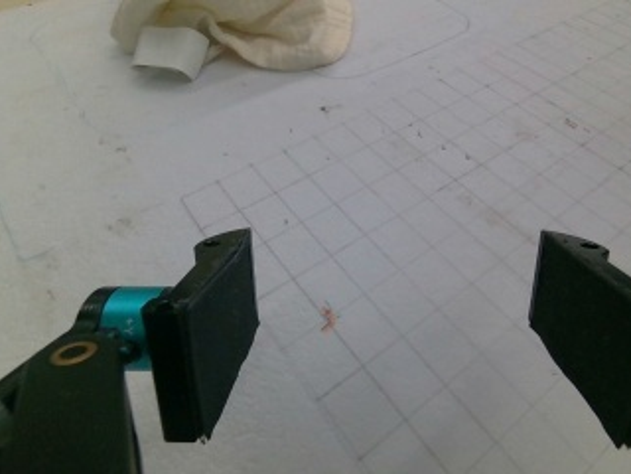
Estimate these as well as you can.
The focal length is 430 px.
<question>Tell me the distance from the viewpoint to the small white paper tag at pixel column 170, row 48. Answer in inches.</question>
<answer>10.5 inches</answer>
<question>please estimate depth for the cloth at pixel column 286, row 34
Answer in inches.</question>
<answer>10.8 inches</answer>
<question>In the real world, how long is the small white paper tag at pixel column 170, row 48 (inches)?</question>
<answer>1.6 inches</answer>
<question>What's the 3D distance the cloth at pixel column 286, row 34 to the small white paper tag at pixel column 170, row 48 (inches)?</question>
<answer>2.9 inches</answer>
